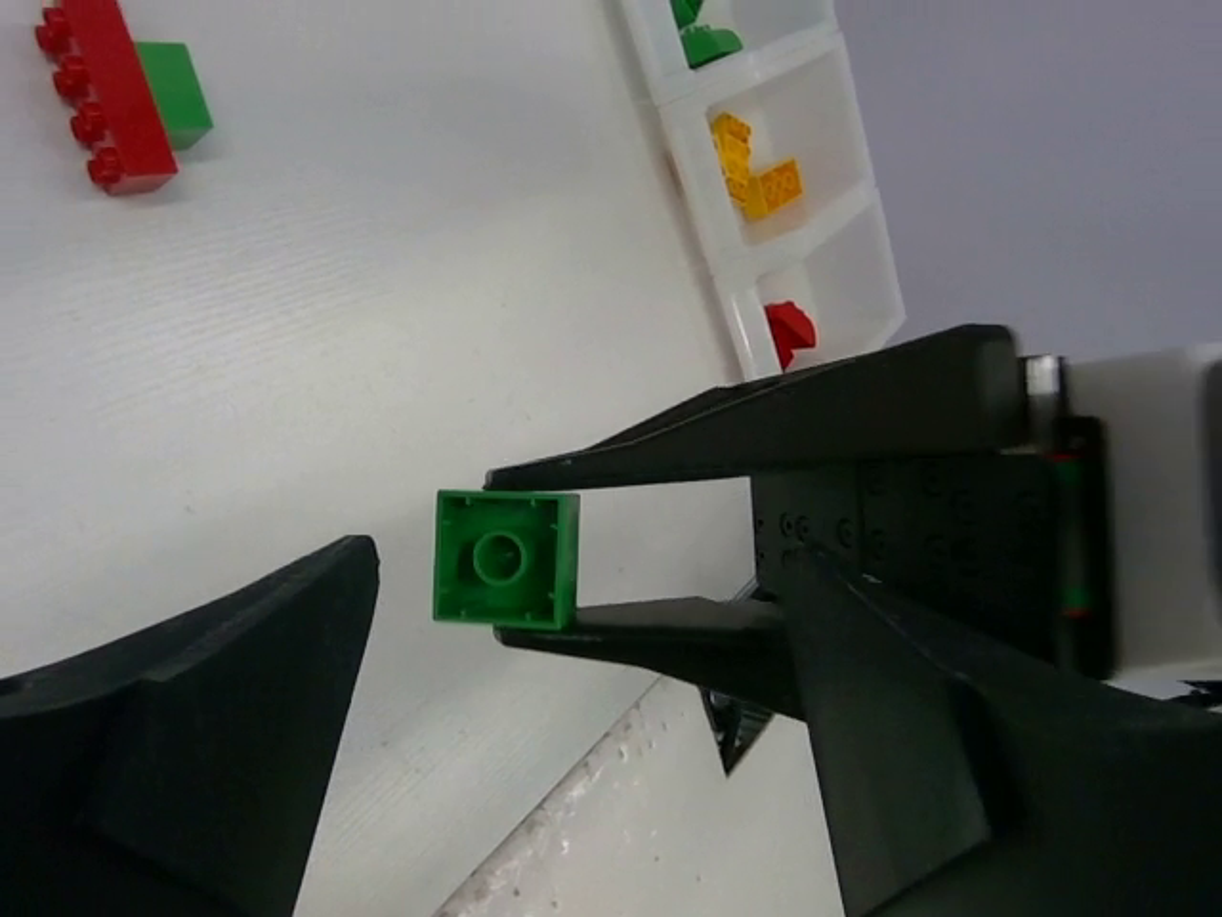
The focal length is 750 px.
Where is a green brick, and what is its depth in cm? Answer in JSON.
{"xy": [506, 558], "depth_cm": 18.6}
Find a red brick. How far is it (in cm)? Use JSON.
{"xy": [787, 331], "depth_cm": 61.2}
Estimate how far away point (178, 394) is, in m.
0.313
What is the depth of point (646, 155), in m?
0.522
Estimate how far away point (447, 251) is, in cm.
40.8
